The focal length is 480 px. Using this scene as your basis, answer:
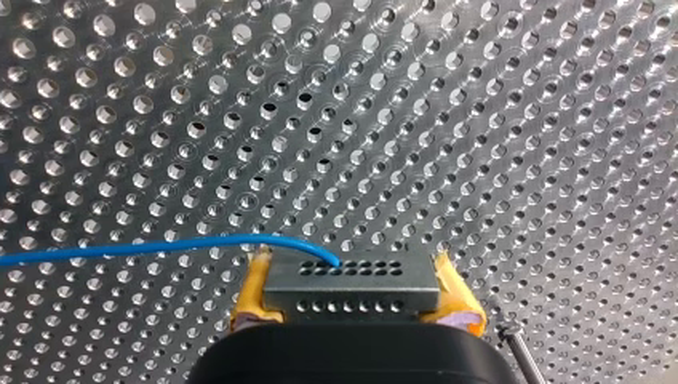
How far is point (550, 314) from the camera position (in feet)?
1.195

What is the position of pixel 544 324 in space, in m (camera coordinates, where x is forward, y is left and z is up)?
(0.366, -0.154, -0.090)

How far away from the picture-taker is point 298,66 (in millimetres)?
245

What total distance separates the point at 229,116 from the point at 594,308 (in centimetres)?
29.6

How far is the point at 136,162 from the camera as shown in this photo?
26.4cm

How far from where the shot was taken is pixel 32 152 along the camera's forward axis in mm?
256

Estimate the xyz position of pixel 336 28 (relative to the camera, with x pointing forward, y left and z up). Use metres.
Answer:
(0.237, 0.002, 0.087)

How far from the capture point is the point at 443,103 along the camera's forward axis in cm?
26.3

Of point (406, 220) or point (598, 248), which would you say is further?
point (598, 248)

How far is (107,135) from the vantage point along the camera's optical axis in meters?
0.254

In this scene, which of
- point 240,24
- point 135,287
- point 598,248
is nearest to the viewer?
point 240,24

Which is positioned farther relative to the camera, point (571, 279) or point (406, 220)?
point (571, 279)

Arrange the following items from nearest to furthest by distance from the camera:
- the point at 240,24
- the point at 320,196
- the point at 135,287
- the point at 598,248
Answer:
the point at 240,24
the point at 320,196
the point at 135,287
the point at 598,248

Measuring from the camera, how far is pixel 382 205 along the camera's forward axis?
0.295m

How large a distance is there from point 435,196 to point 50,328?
0.880ft

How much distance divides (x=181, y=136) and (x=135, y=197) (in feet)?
0.162

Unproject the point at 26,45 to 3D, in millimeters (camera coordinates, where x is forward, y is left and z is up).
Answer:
(227, 148, 75)

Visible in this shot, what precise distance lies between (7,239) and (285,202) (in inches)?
6.42

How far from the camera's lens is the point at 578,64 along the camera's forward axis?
10.16 inches

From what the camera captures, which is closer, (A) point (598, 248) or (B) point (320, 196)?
(B) point (320, 196)

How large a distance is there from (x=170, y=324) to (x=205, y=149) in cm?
13.7

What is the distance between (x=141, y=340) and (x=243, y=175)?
0.495ft

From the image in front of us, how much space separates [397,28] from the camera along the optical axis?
0.239 meters
